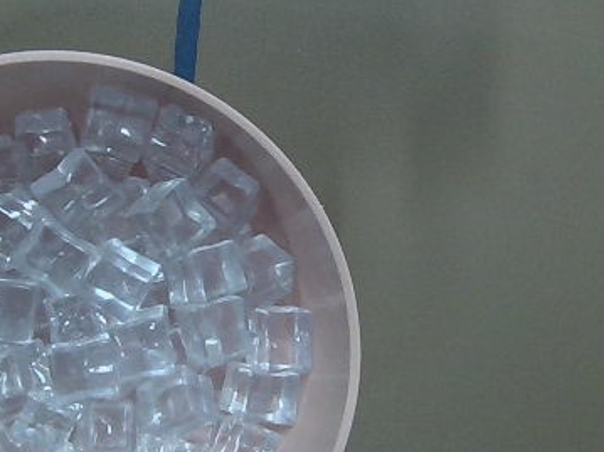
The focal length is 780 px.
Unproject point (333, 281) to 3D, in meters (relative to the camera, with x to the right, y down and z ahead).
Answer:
(0.011, 0.020, 0.281)

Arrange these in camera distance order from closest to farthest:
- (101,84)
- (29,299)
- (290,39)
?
(101,84) → (29,299) → (290,39)

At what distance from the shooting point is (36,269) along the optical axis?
29.2cm

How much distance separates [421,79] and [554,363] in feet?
0.48

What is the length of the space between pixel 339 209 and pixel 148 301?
102 mm

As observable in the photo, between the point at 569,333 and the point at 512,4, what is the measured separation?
0.15m

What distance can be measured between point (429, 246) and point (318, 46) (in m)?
0.10

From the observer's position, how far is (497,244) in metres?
0.36

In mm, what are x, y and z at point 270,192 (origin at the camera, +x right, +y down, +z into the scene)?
(-12, -13, 294)

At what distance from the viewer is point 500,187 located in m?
0.36

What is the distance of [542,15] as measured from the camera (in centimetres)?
35.8

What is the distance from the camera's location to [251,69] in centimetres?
34.8

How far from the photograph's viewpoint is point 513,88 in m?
0.36

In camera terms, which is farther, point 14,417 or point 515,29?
point 515,29

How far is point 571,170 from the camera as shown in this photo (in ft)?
1.20

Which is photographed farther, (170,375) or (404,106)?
(404,106)

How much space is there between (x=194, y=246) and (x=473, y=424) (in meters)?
0.16

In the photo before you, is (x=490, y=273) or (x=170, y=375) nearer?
(x=170, y=375)

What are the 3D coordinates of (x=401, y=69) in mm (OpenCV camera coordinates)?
(45, -71, 354)

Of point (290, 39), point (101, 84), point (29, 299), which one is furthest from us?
point (290, 39)

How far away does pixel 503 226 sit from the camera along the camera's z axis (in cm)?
36.3

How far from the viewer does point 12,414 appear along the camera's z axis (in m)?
0.30

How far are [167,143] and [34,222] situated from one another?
0.199 feet
